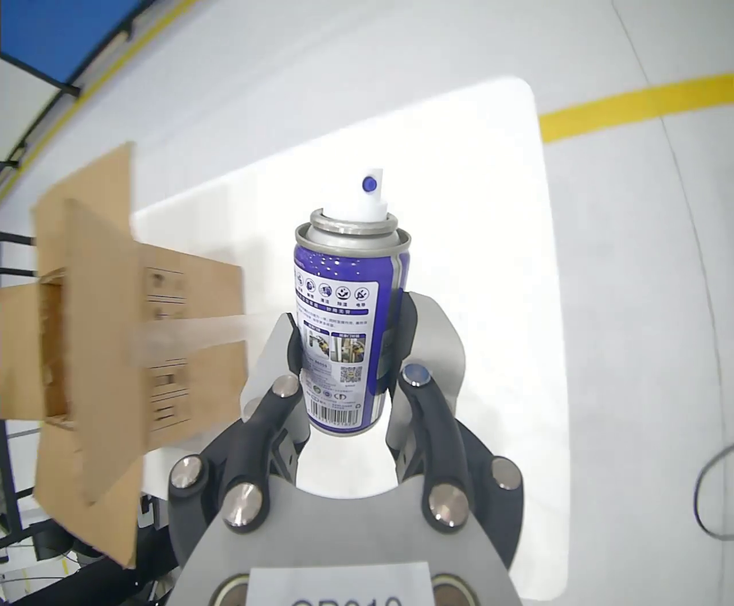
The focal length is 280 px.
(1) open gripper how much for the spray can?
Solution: Approx. 0.038 metres.
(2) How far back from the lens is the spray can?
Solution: Approx. 0.088 metres.
